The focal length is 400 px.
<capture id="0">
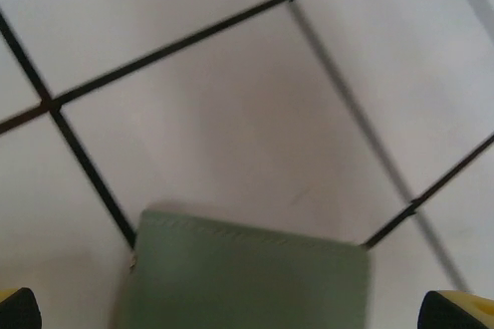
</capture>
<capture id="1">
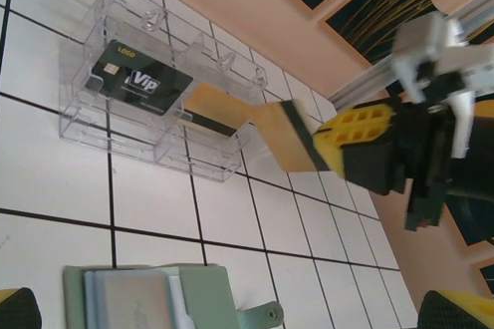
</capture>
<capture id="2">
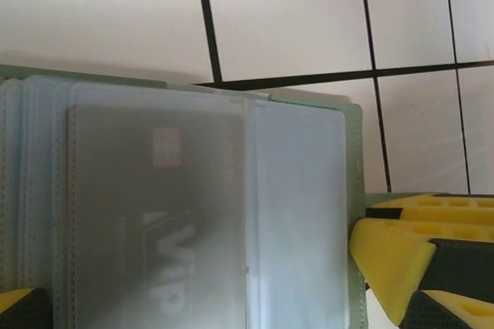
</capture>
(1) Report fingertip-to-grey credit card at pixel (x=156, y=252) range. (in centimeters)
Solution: Around 2.8 cm, I'd say.
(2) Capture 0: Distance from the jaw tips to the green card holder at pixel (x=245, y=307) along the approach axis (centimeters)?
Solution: I'd say 2.8 cm.
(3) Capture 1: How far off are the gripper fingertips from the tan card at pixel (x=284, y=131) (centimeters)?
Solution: Close to 25.9 cm.
